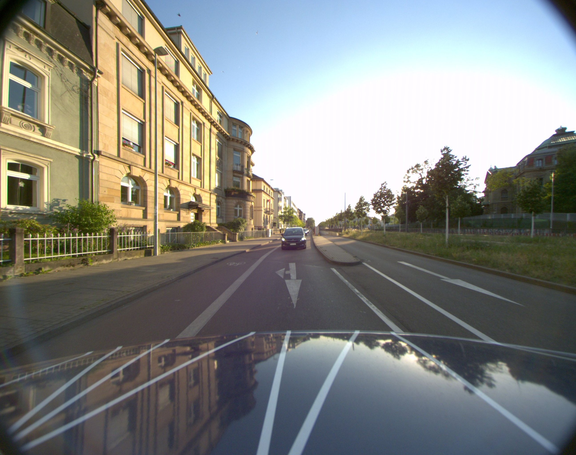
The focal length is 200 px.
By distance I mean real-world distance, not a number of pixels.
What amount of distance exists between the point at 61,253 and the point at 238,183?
90.5 ft

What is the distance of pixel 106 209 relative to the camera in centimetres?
1017

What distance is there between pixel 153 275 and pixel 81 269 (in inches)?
101

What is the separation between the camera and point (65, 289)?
5.16m

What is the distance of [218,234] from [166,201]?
5593 mm

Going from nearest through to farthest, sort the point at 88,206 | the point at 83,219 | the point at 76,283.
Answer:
the point at 76,283 → the point at 88,206 → the point at 83,219

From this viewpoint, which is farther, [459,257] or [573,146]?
[573,146]

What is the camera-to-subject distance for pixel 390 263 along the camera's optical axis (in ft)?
28.7

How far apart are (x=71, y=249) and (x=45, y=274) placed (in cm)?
127

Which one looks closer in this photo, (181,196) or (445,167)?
(445,167)

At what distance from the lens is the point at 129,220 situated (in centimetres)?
1279

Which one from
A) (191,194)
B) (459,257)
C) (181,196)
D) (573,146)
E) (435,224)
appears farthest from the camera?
(435,224)

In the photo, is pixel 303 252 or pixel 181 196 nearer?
pixel 303 252

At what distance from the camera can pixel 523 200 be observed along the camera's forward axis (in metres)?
20.3

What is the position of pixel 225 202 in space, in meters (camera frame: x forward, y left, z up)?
(26.60, 8.35, 3.65)

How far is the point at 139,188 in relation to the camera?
13.9 meters

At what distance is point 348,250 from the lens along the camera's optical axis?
14.0 m

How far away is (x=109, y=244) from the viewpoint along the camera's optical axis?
7.90m

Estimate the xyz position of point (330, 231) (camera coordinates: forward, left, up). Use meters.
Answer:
(62.53, -12.88, -0.53)

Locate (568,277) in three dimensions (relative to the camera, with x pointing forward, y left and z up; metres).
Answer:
(5.42, -7.49, -1.28)

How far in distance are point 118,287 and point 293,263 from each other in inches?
242

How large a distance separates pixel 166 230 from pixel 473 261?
1876cm

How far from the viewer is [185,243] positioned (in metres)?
15.6
